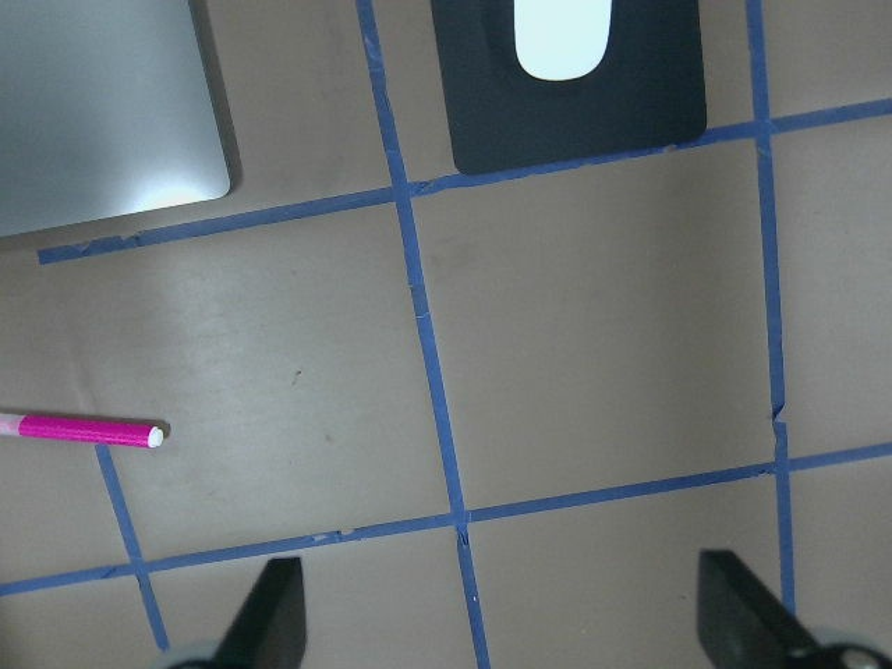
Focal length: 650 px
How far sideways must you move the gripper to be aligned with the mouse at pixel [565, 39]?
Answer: 5.8 centimetres to the right, roughly.
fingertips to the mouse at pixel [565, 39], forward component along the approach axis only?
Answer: 25.9 centimetres ahead.
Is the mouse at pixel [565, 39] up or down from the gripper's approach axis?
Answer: Go up.
